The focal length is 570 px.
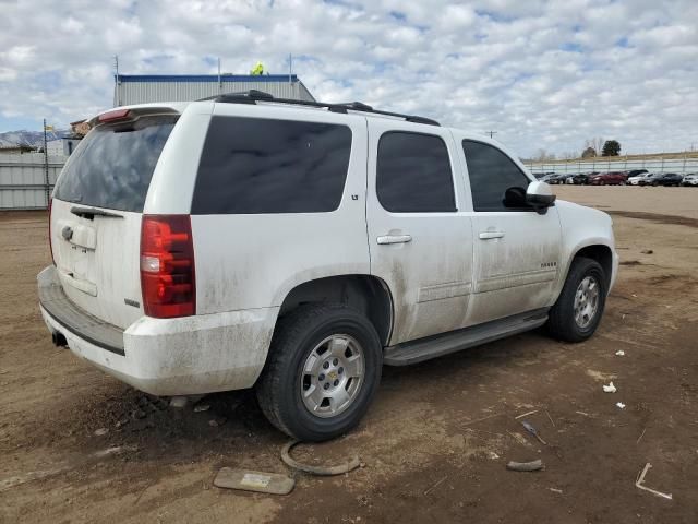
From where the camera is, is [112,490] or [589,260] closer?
[112,490]

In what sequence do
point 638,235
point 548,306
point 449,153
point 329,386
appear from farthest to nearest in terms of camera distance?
point 638,235, point 548,306, point 449,153, point 329,386

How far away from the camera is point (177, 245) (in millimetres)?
2744

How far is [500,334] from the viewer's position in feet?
14.8

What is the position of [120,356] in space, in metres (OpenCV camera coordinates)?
(-1.15, 0.47, 2.85)

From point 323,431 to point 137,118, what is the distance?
210cm

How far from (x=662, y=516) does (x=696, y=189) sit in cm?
5187

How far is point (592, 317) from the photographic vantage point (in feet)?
18.4

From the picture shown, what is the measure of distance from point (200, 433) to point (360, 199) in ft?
5.81

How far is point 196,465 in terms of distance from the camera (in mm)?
3184

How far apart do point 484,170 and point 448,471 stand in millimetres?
2359

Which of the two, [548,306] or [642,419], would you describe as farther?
[548,306]

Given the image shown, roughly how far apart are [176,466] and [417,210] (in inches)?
85.4

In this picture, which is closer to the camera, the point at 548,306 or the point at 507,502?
the point at 507,502

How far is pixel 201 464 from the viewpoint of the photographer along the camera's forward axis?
3.20 m

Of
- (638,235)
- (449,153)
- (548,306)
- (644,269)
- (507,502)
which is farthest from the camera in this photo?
(638,235)

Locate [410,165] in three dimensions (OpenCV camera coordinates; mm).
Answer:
(422, -661, 3891)

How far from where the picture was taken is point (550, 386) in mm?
4406

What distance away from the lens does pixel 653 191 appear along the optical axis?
142ft

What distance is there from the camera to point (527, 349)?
532cm

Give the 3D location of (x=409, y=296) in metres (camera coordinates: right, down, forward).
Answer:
(0.40, 0.23, 3.77)

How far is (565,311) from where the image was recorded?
17.3 ft

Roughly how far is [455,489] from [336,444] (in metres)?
0.78
